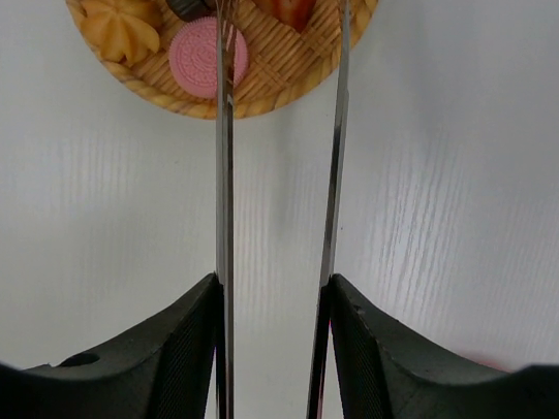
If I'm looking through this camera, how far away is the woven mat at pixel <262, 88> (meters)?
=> 0.228
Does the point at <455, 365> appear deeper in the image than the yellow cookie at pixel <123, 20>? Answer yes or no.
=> No
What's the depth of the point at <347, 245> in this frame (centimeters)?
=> 25.7
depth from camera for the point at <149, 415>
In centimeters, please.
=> 6.3
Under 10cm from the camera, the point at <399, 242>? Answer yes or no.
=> No
